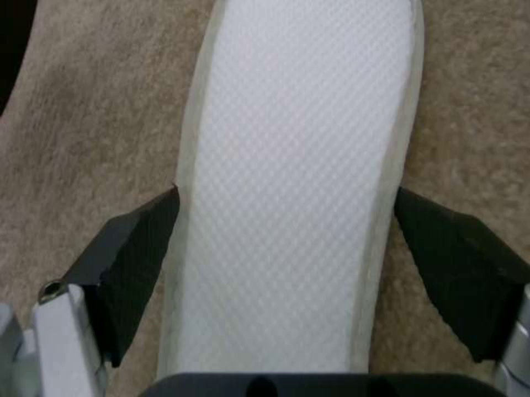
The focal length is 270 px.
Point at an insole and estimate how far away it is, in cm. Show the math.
Location: (298, 120)
Endpoints: (177, 173), (393, 201)
Apparent size = √((393 − 177)² + (201 − 173)²) = 218 px
Physical size ≈ 11.7 cm
Depth = focal length × physical size / apparent size = 270 × 11.7 / 218 = 14.5 cm
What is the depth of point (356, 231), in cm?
12.2
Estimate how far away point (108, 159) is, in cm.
22.2
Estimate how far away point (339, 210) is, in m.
0.127
